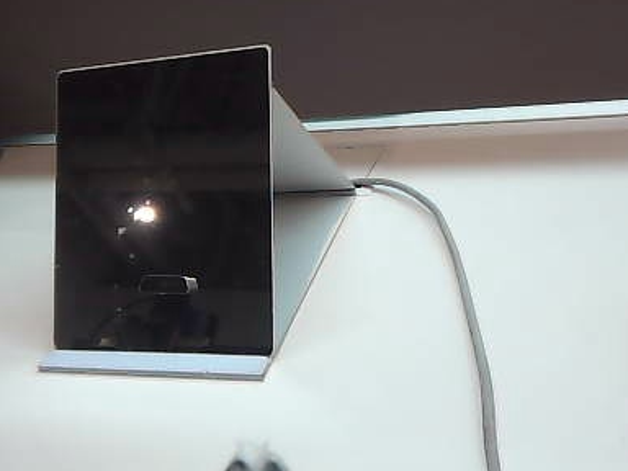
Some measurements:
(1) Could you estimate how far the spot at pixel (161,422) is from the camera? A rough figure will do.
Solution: 20in.
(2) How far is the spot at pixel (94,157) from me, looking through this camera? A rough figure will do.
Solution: 24in.
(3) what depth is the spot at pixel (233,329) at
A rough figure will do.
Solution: 22in.
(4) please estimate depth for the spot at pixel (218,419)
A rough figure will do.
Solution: 20in.
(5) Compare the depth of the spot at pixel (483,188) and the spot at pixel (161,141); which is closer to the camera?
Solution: The spot at pixel (161,141).
